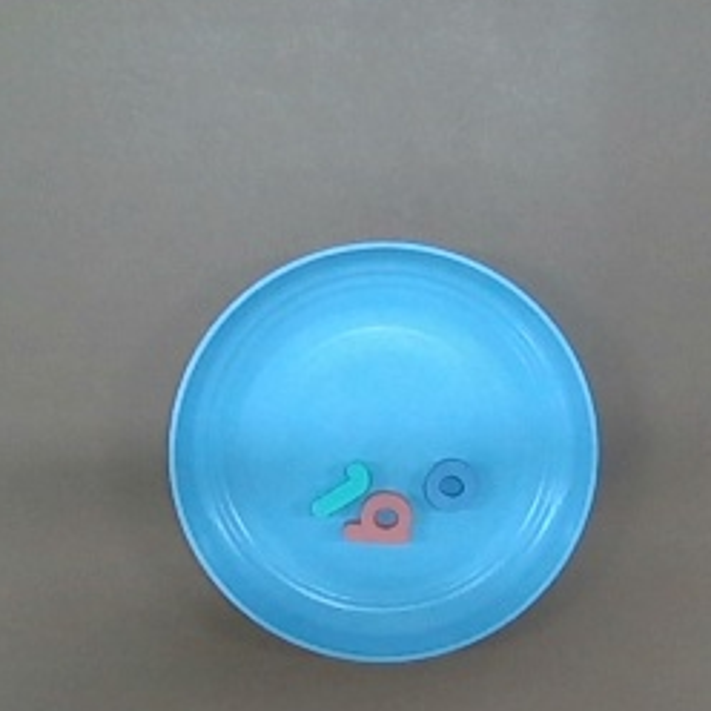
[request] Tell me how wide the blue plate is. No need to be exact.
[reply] 20 cm
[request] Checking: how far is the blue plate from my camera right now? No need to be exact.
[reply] 53 cm
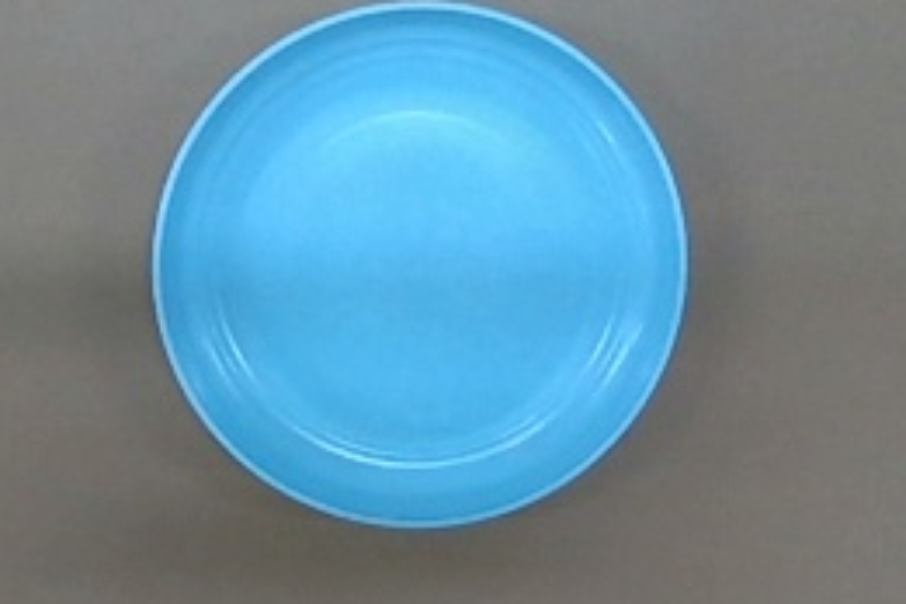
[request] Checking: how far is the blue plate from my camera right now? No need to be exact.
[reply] 51 cm
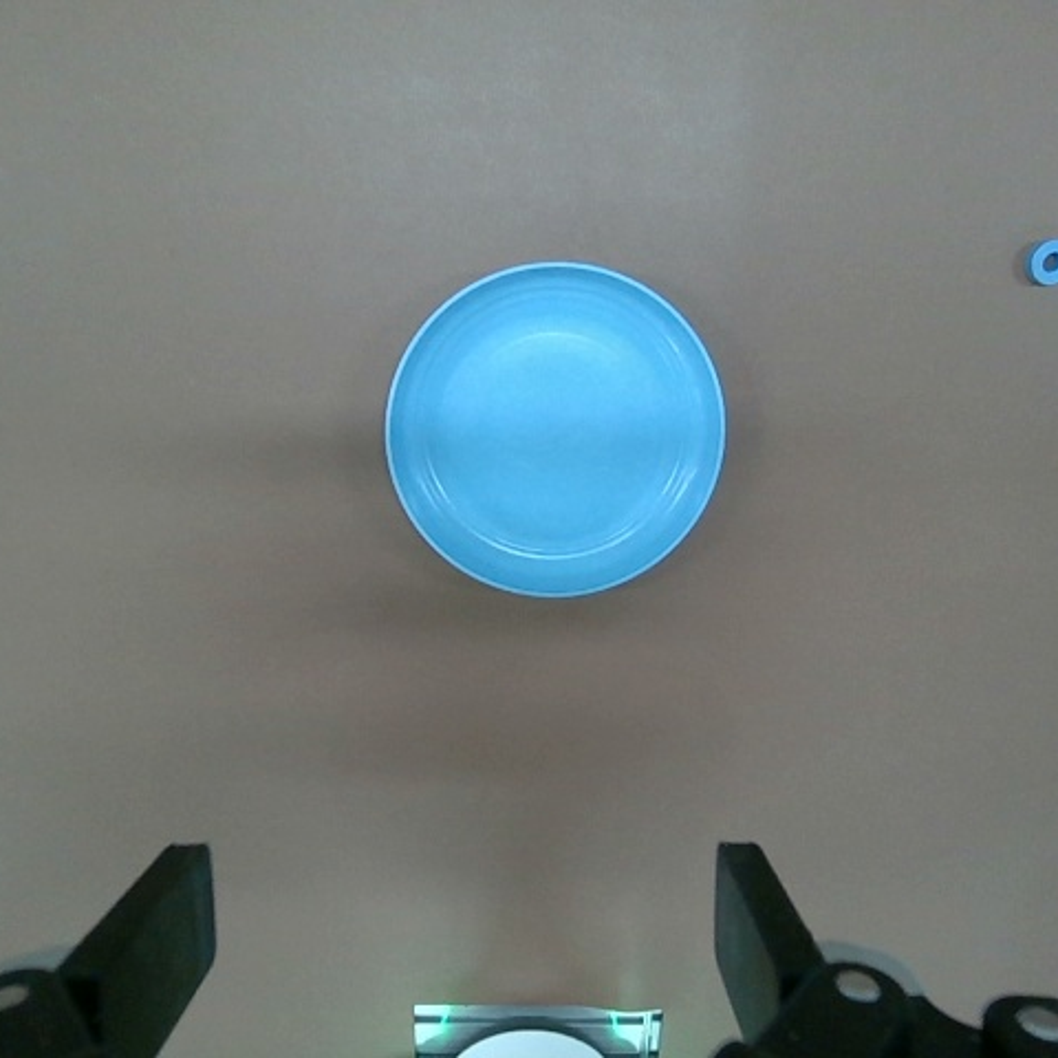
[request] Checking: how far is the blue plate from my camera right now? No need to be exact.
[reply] 51 cm
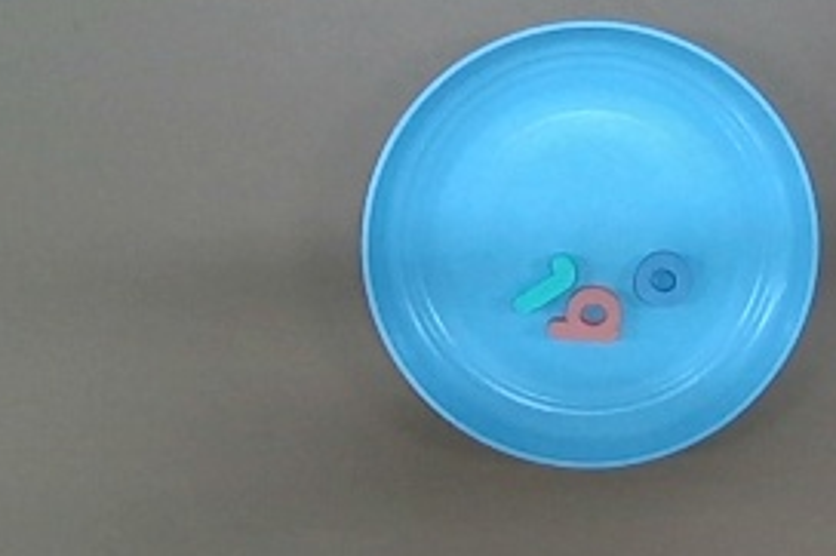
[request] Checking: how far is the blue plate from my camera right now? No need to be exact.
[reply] 53 cm
